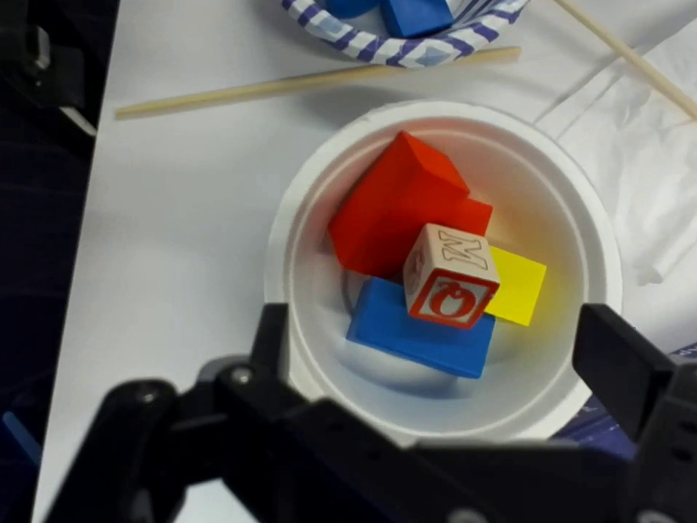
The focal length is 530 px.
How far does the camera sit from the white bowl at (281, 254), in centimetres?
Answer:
Roughly 21 cm.
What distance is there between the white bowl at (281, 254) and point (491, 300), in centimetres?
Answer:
I get 9 cm.
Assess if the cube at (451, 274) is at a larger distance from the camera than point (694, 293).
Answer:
no
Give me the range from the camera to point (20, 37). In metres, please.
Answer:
The camera is 0.16 m from point (20, 37).
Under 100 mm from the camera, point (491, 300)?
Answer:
no
